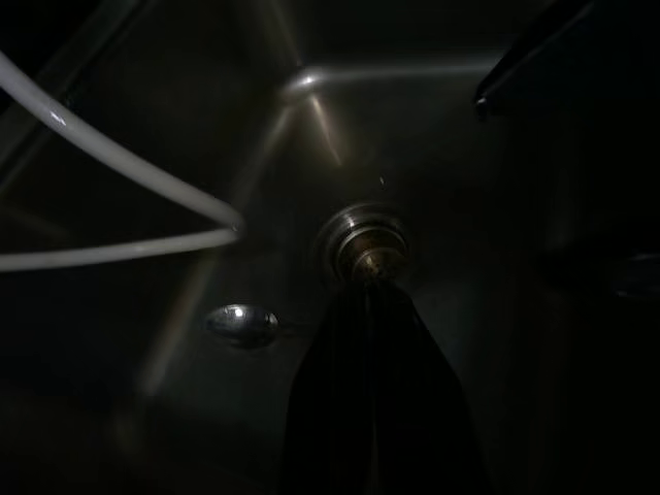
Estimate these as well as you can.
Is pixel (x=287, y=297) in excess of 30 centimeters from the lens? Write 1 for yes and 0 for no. 1
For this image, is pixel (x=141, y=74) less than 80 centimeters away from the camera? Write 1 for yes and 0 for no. 1
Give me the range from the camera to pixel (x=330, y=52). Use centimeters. 49.9 centimeters.
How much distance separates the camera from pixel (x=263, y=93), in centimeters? 50.0 centimeters.
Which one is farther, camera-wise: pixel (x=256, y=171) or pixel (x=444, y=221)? Pixel (x=256, y=171).
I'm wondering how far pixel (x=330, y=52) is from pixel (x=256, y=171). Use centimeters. 16.9 centimeters.
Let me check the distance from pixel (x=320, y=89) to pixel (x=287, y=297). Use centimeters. 26.9 centimeters.
